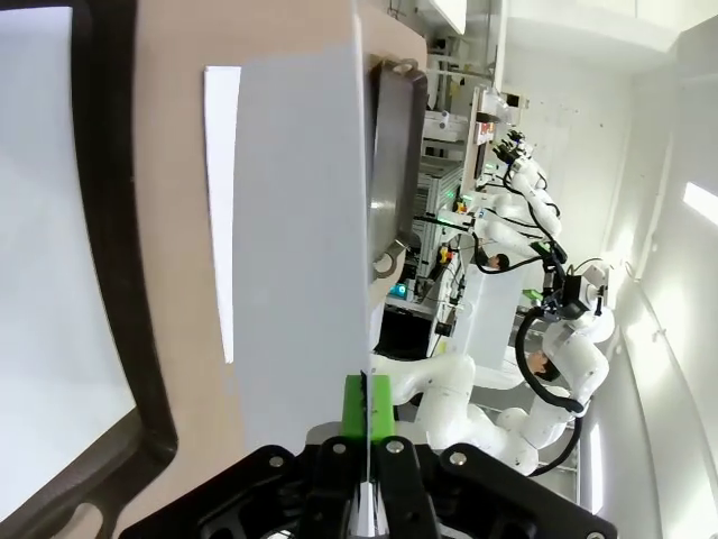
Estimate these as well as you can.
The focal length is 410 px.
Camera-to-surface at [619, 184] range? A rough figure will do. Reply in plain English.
It's about 443 centimeters away.
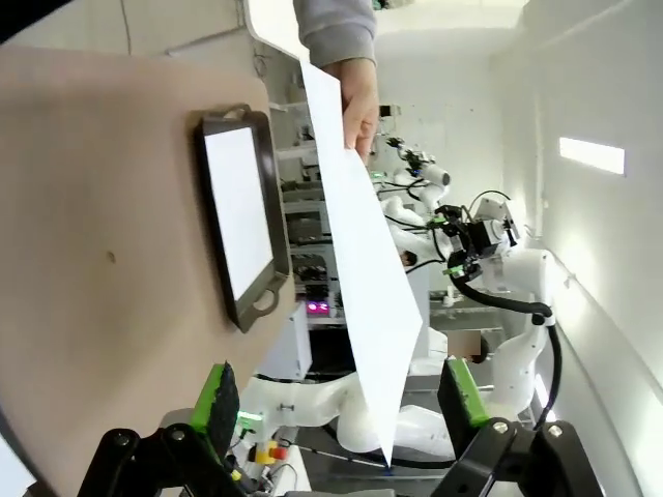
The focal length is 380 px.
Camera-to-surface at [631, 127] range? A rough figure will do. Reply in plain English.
It's about 186 centimeters away.
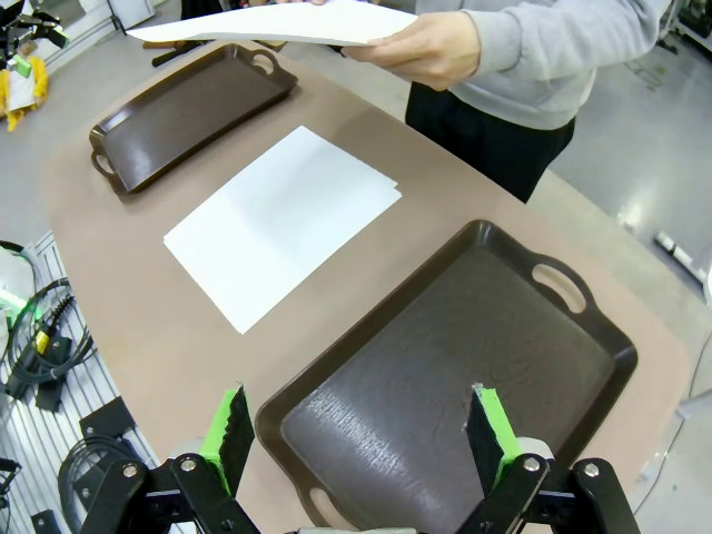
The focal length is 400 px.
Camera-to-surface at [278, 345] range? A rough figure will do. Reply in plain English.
It's about 47 centimeters away.
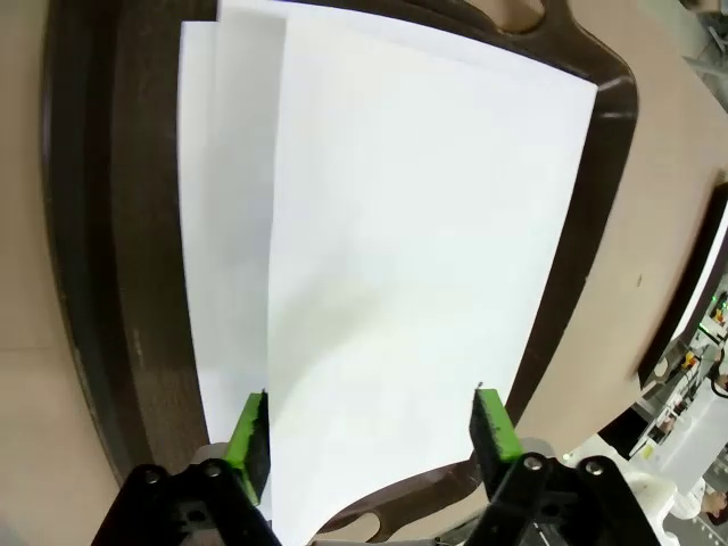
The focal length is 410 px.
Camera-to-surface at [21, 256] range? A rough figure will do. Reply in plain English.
It's about 11 centimeters away.
